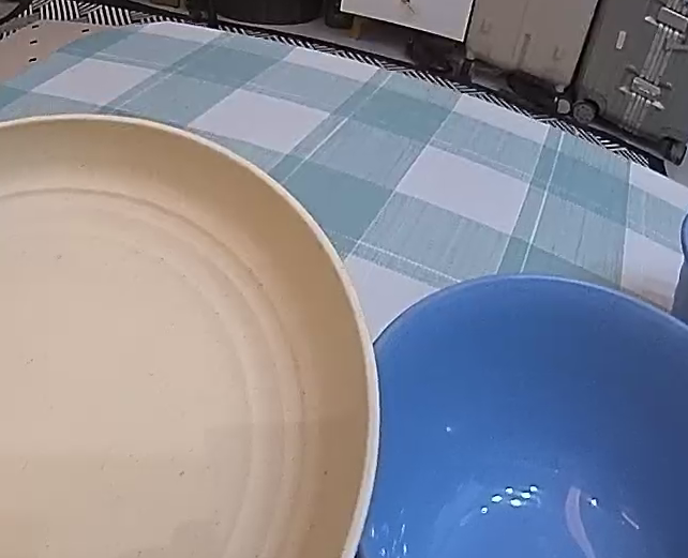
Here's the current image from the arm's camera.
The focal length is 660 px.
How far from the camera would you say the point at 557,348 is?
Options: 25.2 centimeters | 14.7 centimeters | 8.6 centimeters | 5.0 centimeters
25.2 centimeters
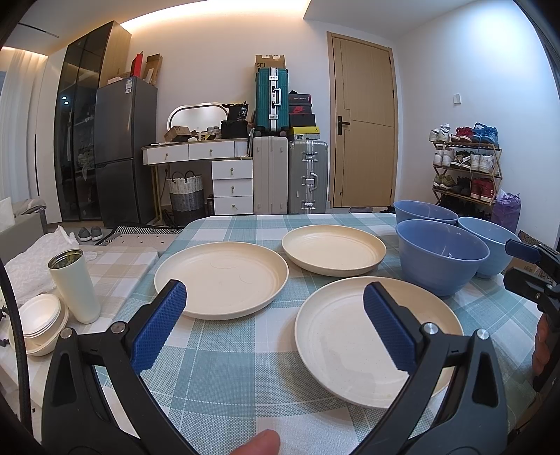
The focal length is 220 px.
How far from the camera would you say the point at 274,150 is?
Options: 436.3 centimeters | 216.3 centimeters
216.3 centimeters
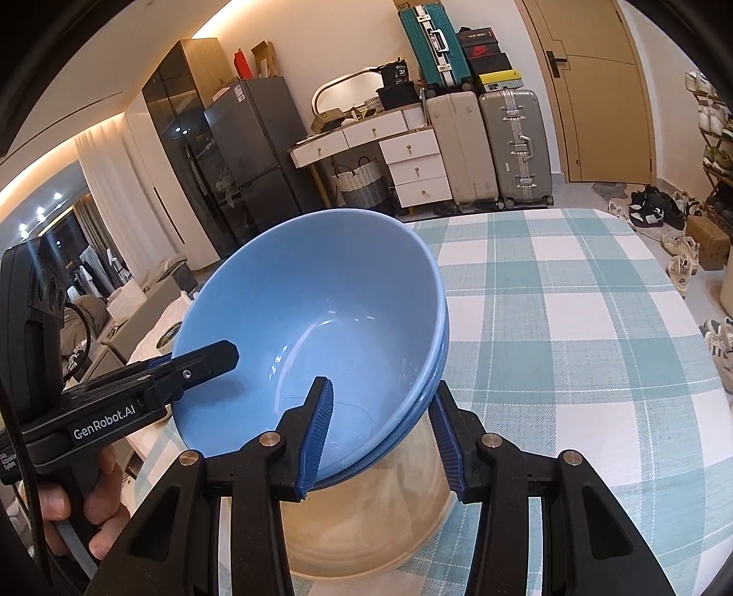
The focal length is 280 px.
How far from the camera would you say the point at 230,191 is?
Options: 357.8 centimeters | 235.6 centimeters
235.6 centimeters
